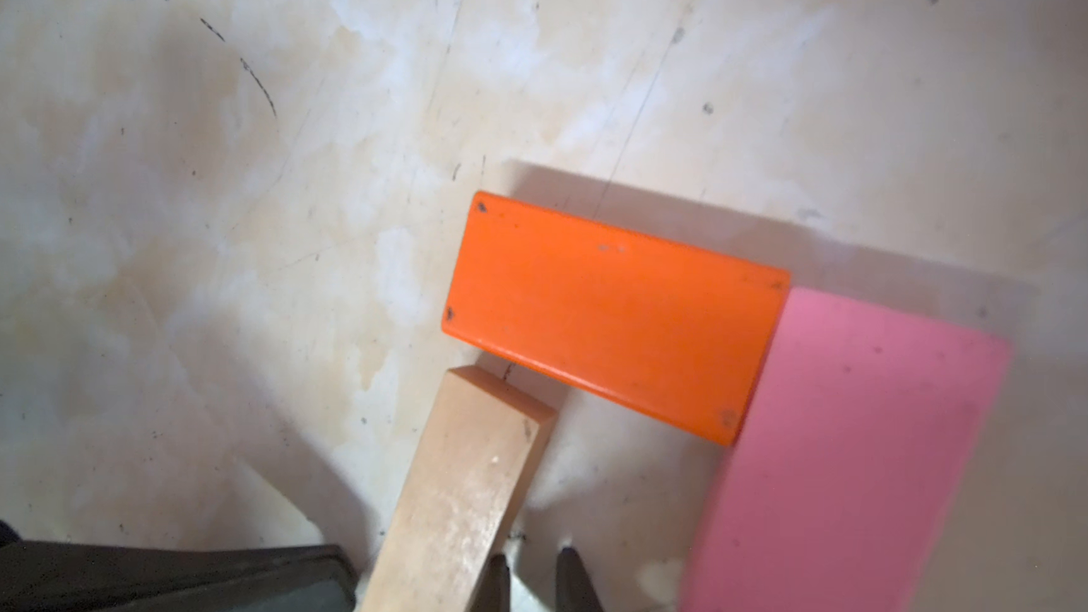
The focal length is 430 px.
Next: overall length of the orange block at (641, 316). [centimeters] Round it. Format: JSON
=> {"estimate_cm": 6}
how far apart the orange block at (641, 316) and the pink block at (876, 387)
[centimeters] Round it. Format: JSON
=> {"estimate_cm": 4}
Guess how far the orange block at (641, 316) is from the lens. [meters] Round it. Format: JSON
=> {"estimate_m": 0.08}
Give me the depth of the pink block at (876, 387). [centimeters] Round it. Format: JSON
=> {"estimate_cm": 6}
